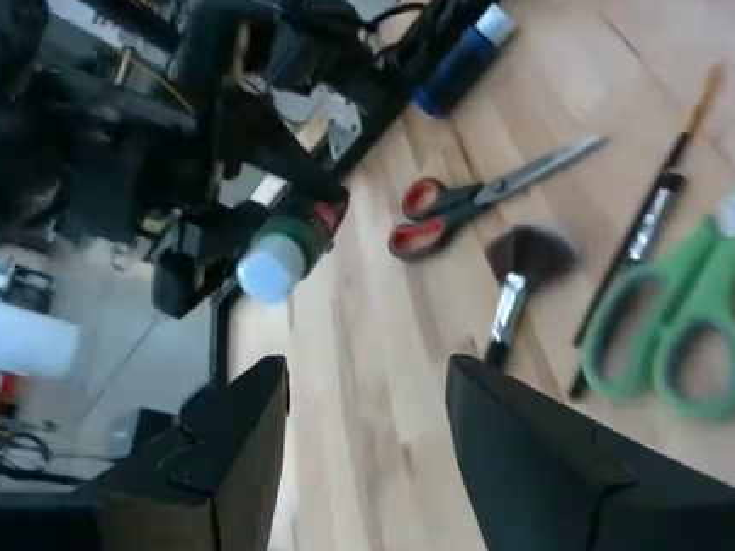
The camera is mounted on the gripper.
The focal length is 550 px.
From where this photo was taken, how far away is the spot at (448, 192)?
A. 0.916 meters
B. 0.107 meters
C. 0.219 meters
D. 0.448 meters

D.

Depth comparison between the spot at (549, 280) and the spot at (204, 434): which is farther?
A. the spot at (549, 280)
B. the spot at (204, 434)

A.

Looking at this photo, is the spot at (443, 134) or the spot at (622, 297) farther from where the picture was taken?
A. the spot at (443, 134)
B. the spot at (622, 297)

A.

